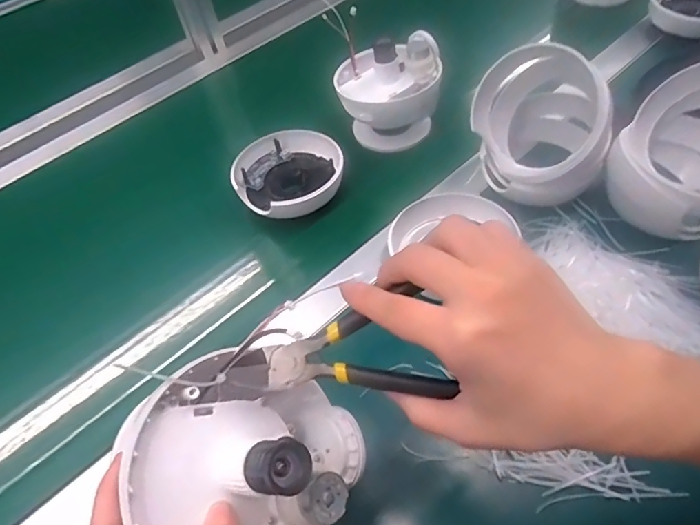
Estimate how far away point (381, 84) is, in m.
0.530
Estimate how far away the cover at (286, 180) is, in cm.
54.8
